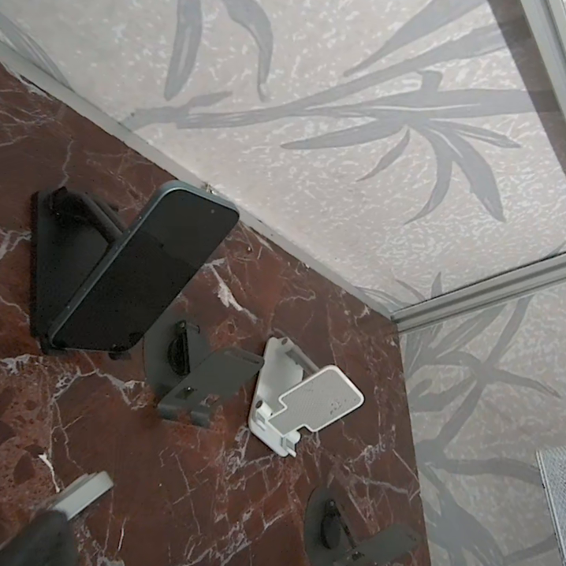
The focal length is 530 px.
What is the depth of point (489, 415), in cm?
85.3
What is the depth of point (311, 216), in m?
0.722
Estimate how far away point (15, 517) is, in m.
0.334
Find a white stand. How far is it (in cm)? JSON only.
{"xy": [303, 396], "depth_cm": 53.3}
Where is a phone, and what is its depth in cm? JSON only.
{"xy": [155, 258], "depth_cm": 36.5}
